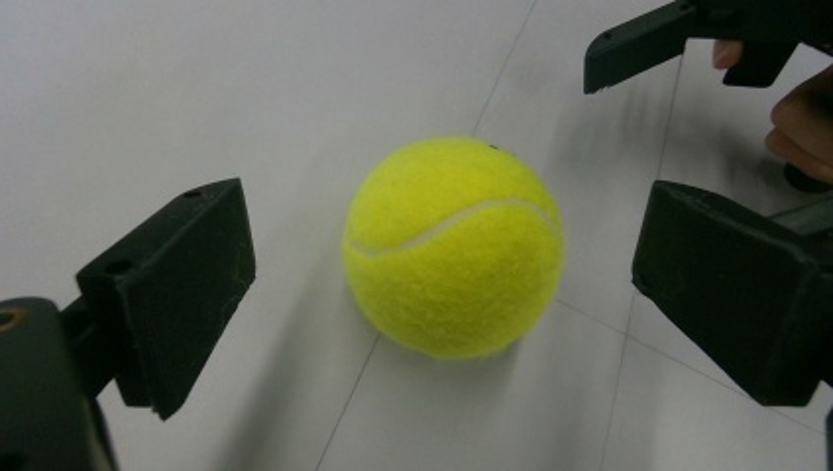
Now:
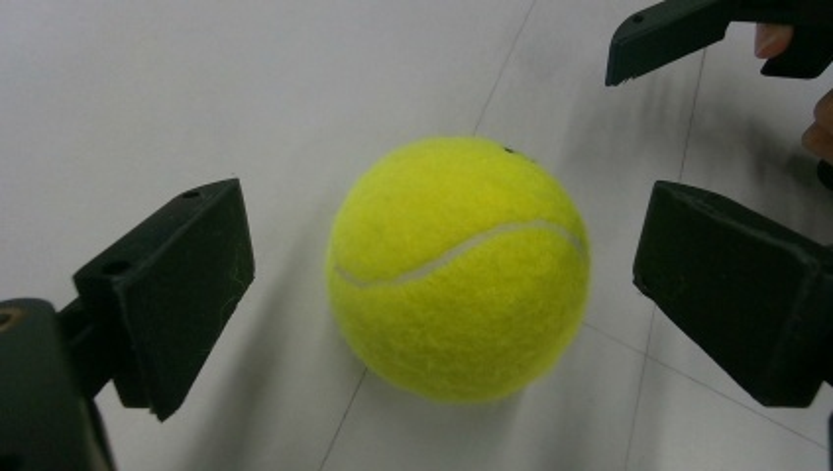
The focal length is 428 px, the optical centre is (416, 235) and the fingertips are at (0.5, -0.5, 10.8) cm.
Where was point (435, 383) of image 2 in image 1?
[433, 333]
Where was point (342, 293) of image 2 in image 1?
[358, 262]
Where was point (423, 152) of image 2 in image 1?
[423, 147]
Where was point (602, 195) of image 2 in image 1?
[585, 195]
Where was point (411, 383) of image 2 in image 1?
[414, 335]
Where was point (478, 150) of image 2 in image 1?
[468, 145]
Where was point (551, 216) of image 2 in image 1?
[526, 196]
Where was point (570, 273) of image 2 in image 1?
[543, 242]
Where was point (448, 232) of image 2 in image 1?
[441, 207]
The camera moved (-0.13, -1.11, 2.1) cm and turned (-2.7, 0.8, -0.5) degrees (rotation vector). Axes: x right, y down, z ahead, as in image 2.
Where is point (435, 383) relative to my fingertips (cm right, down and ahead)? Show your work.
Match in image 1: (433, 333)
Lens distortion: small
With the camera's turn undone = (433, 333) rotated by (2.7, -0.8, 0.5) degrees = (426, 312)
Parallax in y = 312 - 383 = -71 px
Pixels from centre = 312 - 235 = 77 px
Depth = (focal length * move down - pixels from centre * move ahead) / parallax = (428 * (-1.11) - 77 * 2.1) / (-71) = (-475.08 - 161.7) / (-71) = -636.78 / (-71) = 9.0 cm
Right of the camera = (x - centre x) * depth / focal length = (435 - 416) * 9.0 / 428 = 0.4 cm
Down from the camera = (y - centre y) * depth / focal length = (383 - 235) * 9.0 / 428 = 3.1 cm
From the fingertips = (right, down, depth) - fingertips = (0.4, 3.1, 9.0) - (0.5, -0.5, 10.8) = (-0.1, 3.6, -1.8) cm
Between the fingers? no
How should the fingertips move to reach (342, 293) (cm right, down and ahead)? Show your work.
Match in image 1: (358, 262)
Lens distortion: small
With the camera's turn undone = (358, 262) rotated by (2.7, -0.8, 0.5) degrees = (352, 241)
Parallax in y = 241 - 293 = -52 px
Pixels from centre = 241 - 235 = 6 px
Depth = (focal length * move down - pixels from centre * move ahead) / parallax = (428 * (-1.11) - 6 * 2.1) / (-52) = (-475.08 - 12.6) / (-52) = -487.68 / (-52) = 9.4 cm
Right of the camera = (x - centre x) * depth / focal length = (342 - 416) * 9.4 / 428 = -1.6 cm
Down from the camera = (y - centre y) * depth / focal length = (293 - 235) * 9.4 / 428 = 1.3 cm
From the fingertips = (right, down, depth) - fingertips = (-1.6, 1.3, 9.4) - (0.5, -0.5, 10.8) = (-2.1, 1.8, -1.4) cm
Between the fingers? maybe
